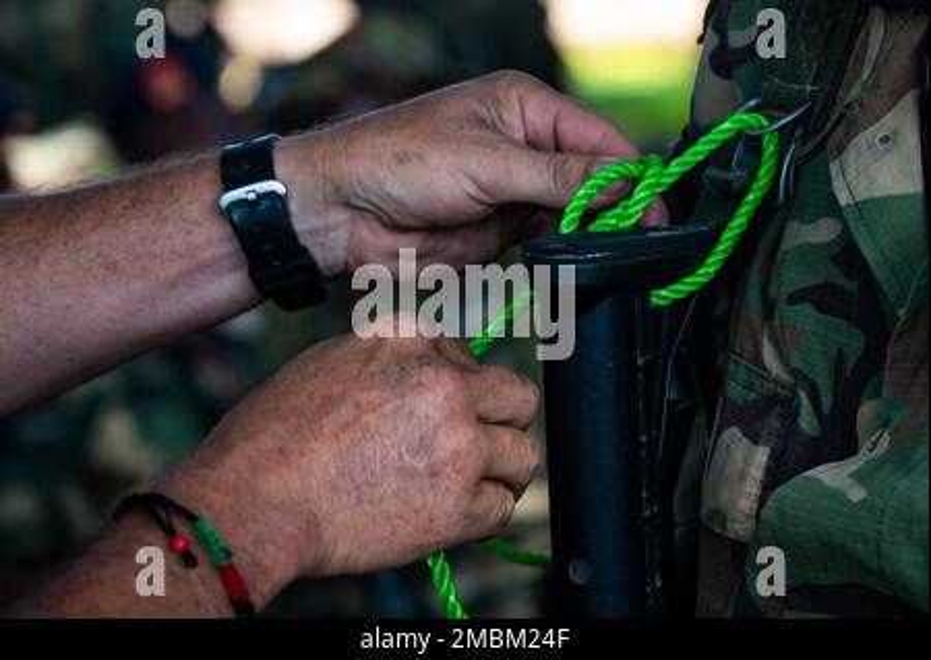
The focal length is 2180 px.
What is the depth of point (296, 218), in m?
0.895
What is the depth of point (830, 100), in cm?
77.2
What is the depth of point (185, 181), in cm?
90.9
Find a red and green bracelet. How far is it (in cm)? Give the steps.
Pixel: (205, 541)
Endpoints: (135, 493), (255, 611)
Span in the image = √((255 − 135)² + (611 − 493)²) = 168 px
Actual span ≈ 5.8 cm
Depth = focal length × actual span ÷ span in the image = 2180 × 5.8 ÷ 168 = 75.3 cm
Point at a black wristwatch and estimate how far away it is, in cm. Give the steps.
Pixel: (267, 226)
Endpoints: (236, 145), (298, 307)
Span in the image = √((298 − 236)² + (307 − 145)²) = 173 px
Actual span ≈ 7.1 cm
Depth = focal length × actual span ÷ span in the image = 2180 × 7.1 ÷ 173 = 89.5 cm
